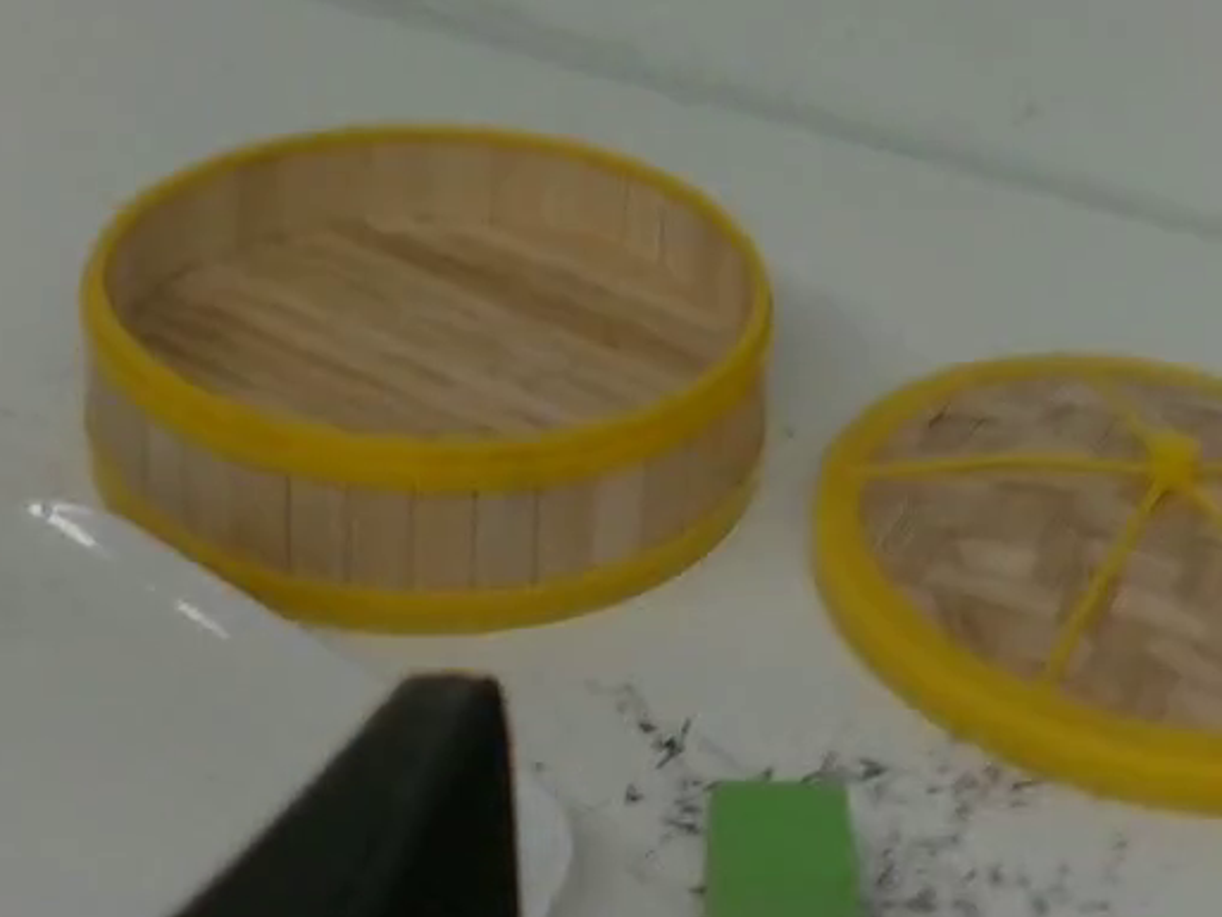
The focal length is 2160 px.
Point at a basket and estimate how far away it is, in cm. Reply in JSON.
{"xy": [422, 320], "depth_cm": 73.3}
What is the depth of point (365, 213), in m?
0.789
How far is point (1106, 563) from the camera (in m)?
0.657
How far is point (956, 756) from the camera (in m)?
0.619
